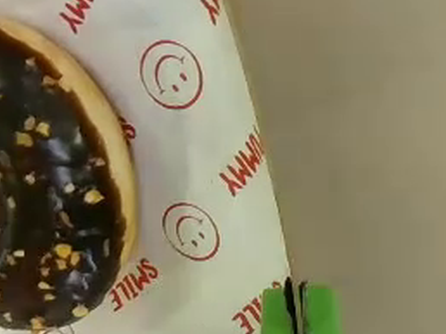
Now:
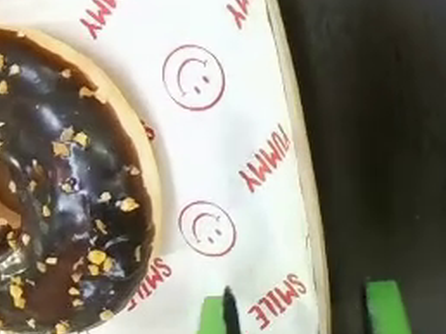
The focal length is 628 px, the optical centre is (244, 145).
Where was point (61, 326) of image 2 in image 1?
moved
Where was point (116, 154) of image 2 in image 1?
moved
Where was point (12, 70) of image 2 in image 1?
moved
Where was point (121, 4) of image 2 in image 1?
moved
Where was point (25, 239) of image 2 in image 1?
moved
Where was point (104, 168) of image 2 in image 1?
moved
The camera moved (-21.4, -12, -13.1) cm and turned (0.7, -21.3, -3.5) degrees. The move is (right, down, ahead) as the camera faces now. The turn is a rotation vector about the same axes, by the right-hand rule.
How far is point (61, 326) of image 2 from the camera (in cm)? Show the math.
In image 1: it moved, so can't triangulate
Depth by eye ~ 15.7 cm
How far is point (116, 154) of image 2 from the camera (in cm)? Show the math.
In image 1: it moved, so can't triangulate
Depth by eye ~ 14.2 cm
